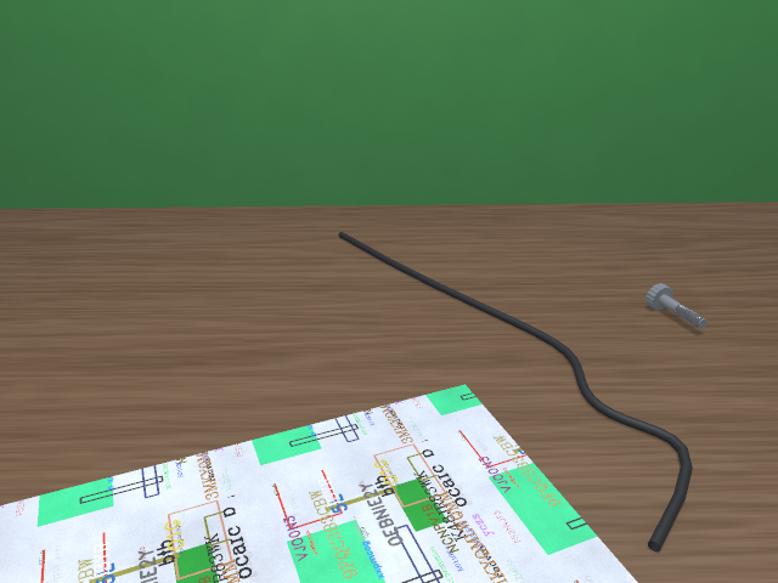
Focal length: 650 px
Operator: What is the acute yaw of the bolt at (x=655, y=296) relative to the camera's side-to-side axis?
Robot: 69°
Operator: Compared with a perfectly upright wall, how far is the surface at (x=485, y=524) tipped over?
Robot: 90°
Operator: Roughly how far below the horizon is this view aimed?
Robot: 28°
